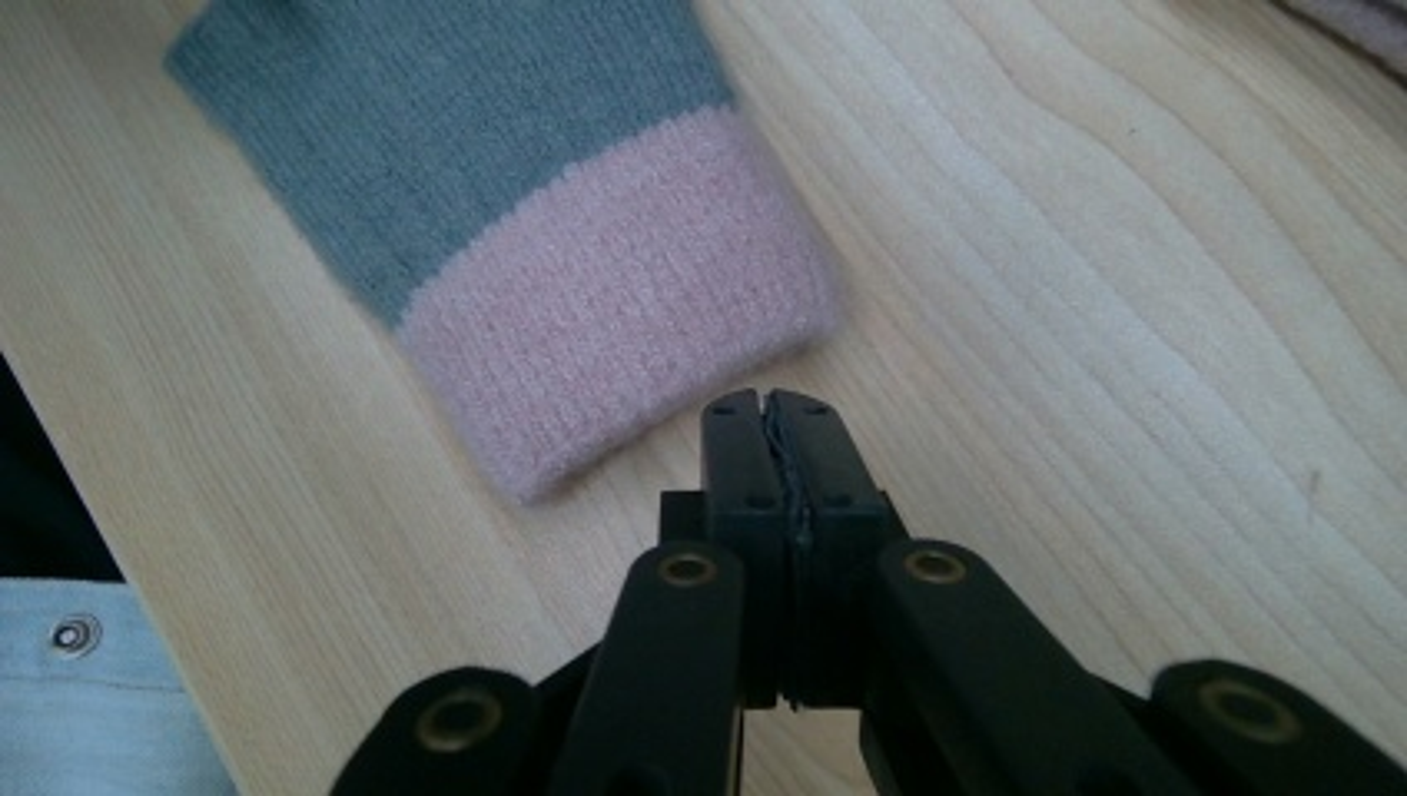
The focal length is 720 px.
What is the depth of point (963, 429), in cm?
14.5
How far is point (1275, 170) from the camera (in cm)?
14.2
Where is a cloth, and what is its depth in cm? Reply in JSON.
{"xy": [104, 737], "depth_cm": 17.0}
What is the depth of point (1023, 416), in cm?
14.4
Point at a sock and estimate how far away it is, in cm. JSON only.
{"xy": [499, 147], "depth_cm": 15.2}
